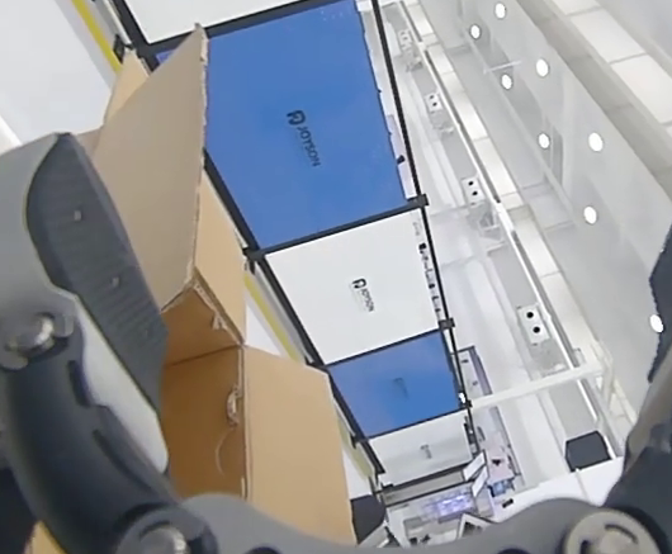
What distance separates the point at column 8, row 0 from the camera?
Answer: 1.825 meters
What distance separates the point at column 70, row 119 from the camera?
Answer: 2.093 meters
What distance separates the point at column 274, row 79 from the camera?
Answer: 2.859 meters
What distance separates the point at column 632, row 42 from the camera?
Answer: 6.188 meters
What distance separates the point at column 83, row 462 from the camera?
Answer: 0.079 meters
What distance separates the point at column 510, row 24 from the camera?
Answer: 7.524 meters
